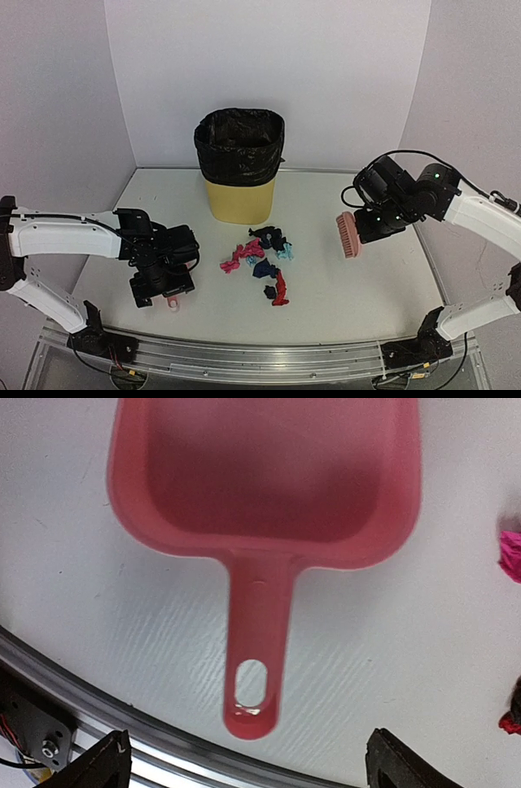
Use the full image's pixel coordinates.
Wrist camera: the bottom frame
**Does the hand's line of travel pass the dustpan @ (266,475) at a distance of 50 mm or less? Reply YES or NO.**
NO

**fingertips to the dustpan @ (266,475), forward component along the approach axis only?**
8.6 cm

